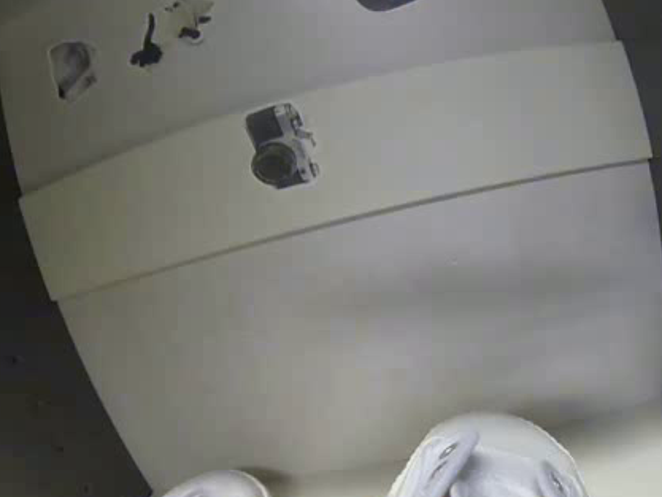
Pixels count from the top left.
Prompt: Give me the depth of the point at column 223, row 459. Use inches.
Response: 10.9

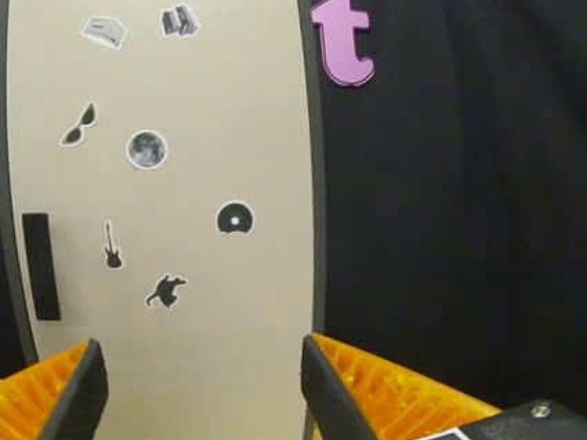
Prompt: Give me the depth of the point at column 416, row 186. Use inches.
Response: 44.9

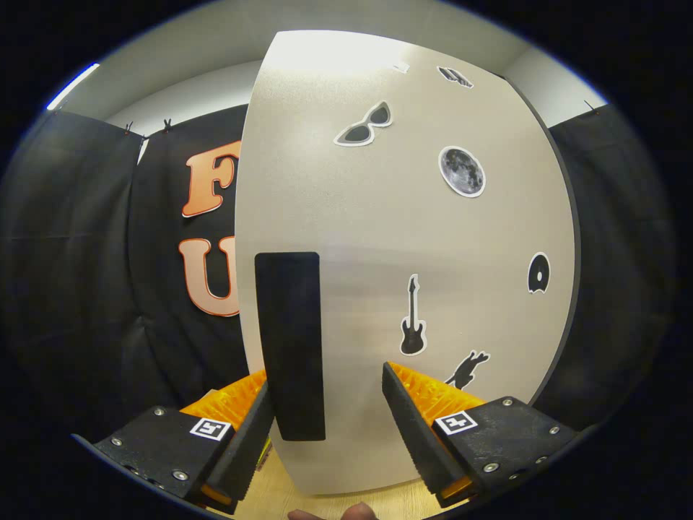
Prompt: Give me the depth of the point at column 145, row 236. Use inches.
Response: 24.6

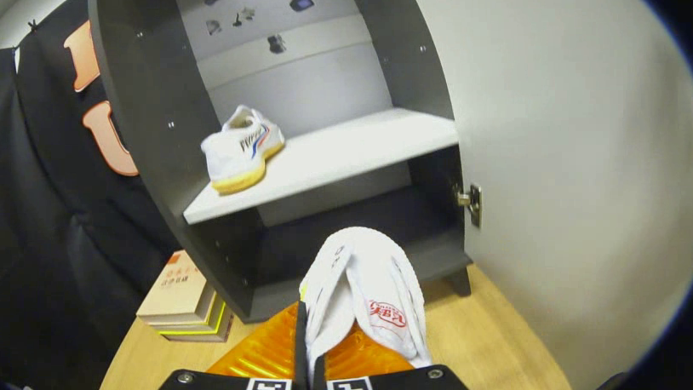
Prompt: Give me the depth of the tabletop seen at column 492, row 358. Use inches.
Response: 10.8

